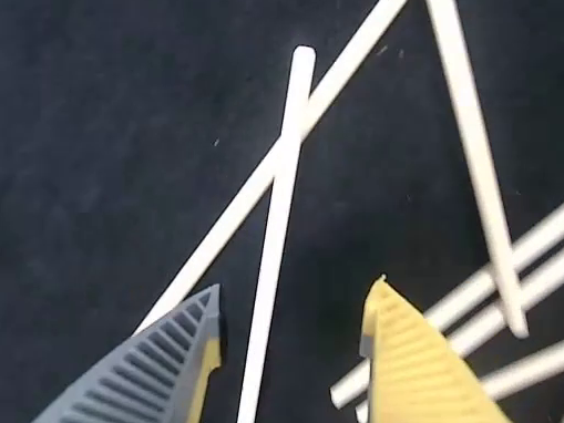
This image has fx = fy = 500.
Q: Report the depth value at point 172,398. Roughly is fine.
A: 90 mm
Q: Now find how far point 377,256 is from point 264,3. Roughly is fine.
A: 84 mm
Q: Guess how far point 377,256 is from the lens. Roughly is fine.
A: 165 mm
